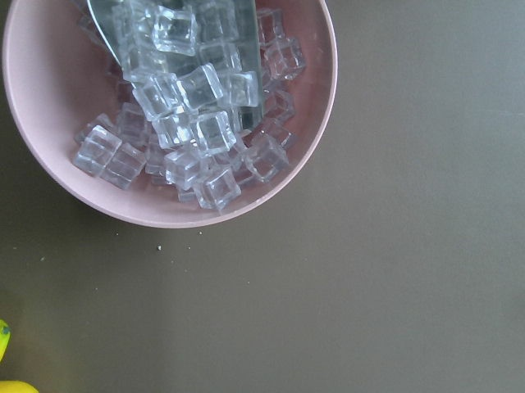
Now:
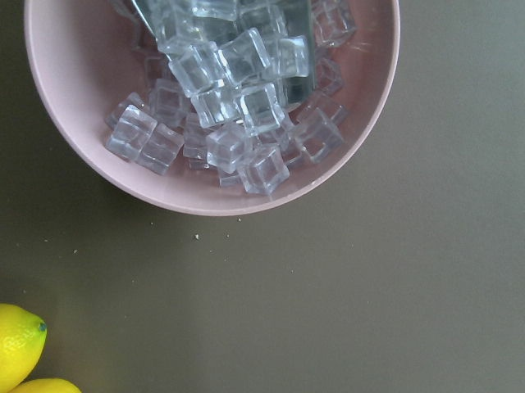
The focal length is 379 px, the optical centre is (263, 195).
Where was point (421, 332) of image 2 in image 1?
[368, 344]
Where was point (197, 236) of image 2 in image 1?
[159, 247]
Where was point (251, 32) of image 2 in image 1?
[205, 67]
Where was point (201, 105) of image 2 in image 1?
[161, 128]
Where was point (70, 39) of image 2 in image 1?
[45, 64]
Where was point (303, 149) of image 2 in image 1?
[254, 170]
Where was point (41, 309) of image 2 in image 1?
[7, 314]
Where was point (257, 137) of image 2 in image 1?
[213, 157]
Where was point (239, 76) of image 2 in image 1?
[196, 104]
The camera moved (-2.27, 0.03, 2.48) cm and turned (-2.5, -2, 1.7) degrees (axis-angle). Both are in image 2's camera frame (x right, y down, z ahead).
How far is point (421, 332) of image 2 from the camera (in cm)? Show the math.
Same point in image 1: (368, 344)
Lens distortion: small
With the camera's turn undone = (368, 344) rotated by (2.5, 2, -1.7) degrees = (385, 323)
Disparity in x = 385 − 421 = -36 px
Pixels from centre = 385 − 263 = 122 px
Depth = (focal length × move right − pixels from centre × move ahead) / disparity = (379 × (-2.27) − 122 × 2.48) / (-36) = (-860.33 − 302.56) / (-36) = -1162.89 / (-36) = 32.3 cm
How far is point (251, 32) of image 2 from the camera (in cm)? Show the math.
Same point in image 1: (205, 67)
Lens distortion: small
With the camera's turn undone = (205, 67) rotated by (2.5, 2, -1.7) degrees = (214, 51)
Disparity in x = 214 − 251 = -37 px
Pixels from centre = 214 − 263 = -49 px
Depth = (focal length × move right − pixels from centre × move ahead) / disparity = (379 × (-2.27) − (-49) × 2.48) / (-37) = (-860.33 − (-121.52)) / (-37) = -738.81 / (-37) = 20.0 cm
